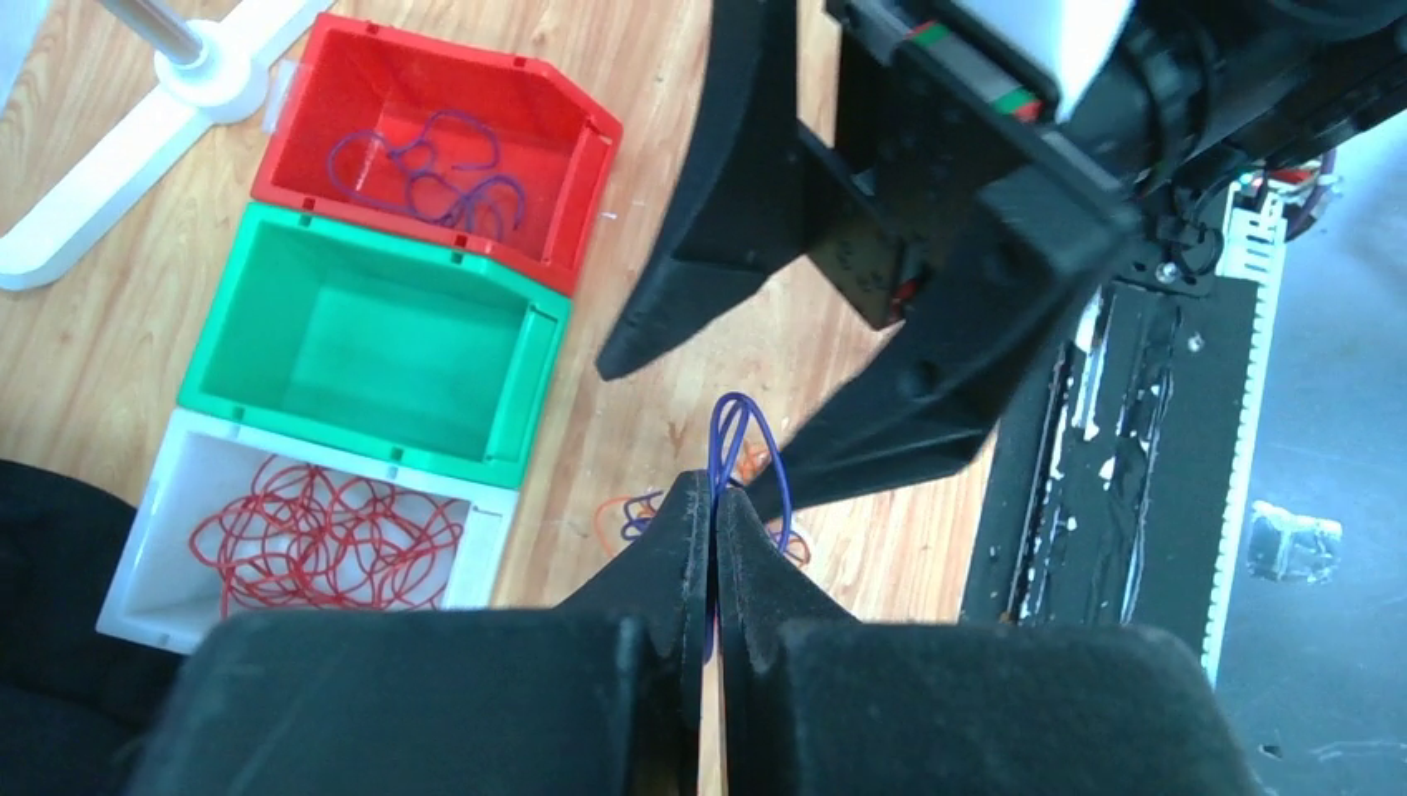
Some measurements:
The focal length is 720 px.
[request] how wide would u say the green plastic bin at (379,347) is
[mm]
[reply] Approx. 120 mm.
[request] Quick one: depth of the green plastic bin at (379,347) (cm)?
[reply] Approx. 46.4 cm.
